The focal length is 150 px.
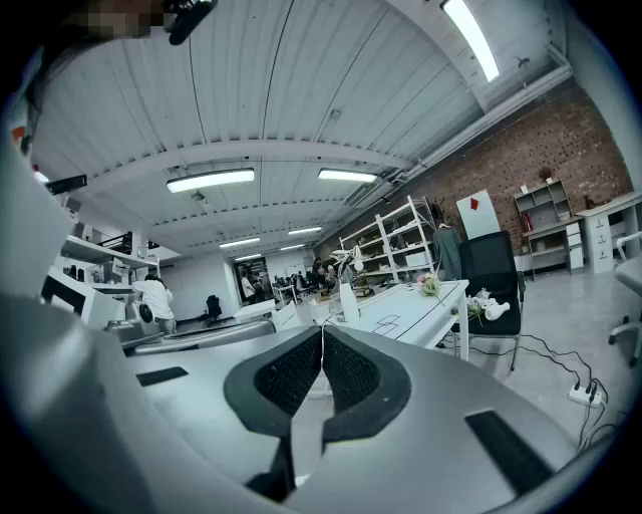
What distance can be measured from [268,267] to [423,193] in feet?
15.729

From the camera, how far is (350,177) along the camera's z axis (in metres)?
2.403

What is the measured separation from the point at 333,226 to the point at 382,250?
74.28 inches

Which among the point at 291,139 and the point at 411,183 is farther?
the point at 411,183

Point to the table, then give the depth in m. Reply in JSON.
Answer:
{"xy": [401, 311], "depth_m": 0.659}

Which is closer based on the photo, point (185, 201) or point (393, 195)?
point (185, 201)

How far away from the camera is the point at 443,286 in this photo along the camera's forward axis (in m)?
0.743

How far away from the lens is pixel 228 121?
117.1cm

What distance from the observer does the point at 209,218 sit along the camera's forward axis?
115.40 inches

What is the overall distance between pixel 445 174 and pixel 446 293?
2.899 m

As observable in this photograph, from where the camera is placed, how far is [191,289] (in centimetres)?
405.4

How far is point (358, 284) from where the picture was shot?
179.67 inches

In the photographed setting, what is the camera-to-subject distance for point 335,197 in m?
3.943

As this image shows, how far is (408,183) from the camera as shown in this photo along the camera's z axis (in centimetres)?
304.1

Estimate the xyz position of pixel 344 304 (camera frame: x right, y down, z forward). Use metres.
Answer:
(0.100, 0.248, 0.674)

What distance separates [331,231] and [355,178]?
111.12 inches

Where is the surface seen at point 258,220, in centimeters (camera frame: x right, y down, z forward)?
(-177.3, -84.2, 393.1)

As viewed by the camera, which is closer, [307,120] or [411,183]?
[307,120]
